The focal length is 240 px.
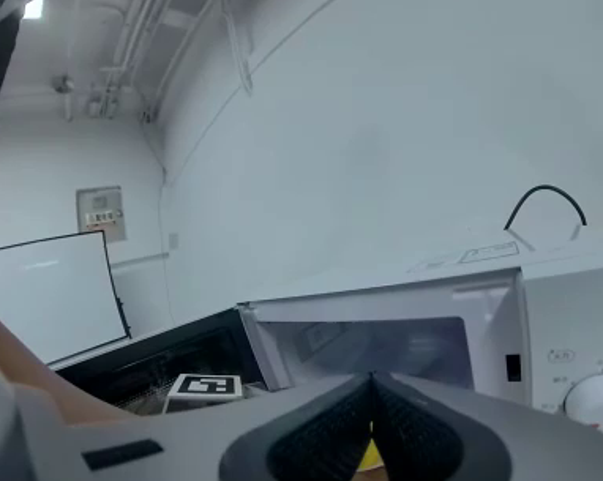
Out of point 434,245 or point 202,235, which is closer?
point 434,245

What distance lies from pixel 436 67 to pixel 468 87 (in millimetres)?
118

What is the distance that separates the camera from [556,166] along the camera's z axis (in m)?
0.336

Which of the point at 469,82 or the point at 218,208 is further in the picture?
the point at 218,208

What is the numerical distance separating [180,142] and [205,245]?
3.004 feet

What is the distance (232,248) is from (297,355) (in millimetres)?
1125

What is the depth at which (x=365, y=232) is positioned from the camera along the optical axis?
762 mm

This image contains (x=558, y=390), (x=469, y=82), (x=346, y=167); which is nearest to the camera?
(x=558, y=390)

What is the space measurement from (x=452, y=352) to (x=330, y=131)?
780mm

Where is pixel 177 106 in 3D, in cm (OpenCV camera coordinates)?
(-112.8, -113.7, 195.6)

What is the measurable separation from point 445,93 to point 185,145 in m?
1.879

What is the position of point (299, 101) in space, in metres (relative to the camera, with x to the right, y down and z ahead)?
(-0.034, -0.557, 0.913)

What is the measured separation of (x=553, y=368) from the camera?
0.206 feet

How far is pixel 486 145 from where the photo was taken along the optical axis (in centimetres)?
45.6

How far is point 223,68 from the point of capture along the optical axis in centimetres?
135.7

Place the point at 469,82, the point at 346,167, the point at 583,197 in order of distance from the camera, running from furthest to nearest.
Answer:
1. the point at 346,167
2. the point at 469,82
3. the point at 583,197

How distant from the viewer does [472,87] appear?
45.6cm

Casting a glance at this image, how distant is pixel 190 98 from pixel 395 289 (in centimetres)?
216.8

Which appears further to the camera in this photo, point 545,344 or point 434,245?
point 434,245

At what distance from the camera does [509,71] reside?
1.241ft

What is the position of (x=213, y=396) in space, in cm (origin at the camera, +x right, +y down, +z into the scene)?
(-8.1, 12.8, 18.5)

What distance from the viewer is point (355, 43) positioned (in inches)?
27.40

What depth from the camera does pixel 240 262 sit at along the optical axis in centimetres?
137.4
